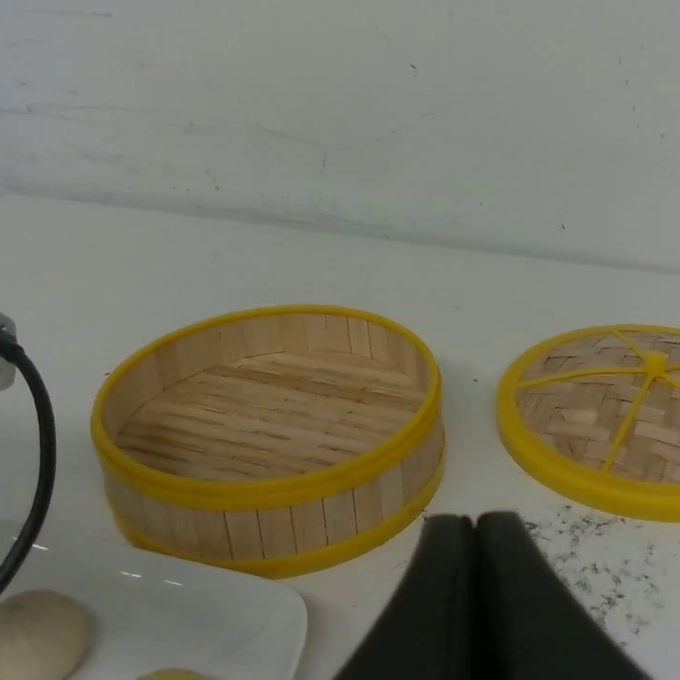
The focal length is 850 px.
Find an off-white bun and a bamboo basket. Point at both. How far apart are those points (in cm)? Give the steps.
Off-white bun: at (35, 631), depth ~ 41.1 cm
Bamboo basket: at (270, 433), depth ~ 55.5 cm
Difference in the image plane ~ 11.7 cm
Depth difference = 55.5 - 41.1 = 14.4 cm
Straight-line distance = sqrt(difference in the image plane**2 + depth difference**2) = sqrt(11.7**2 + 14.4**2) = 18.6 cm
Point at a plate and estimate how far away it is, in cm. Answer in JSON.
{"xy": [186, 615], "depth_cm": 46.0}
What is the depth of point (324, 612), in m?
0.479
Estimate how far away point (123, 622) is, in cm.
45.8
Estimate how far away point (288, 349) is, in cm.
63.8
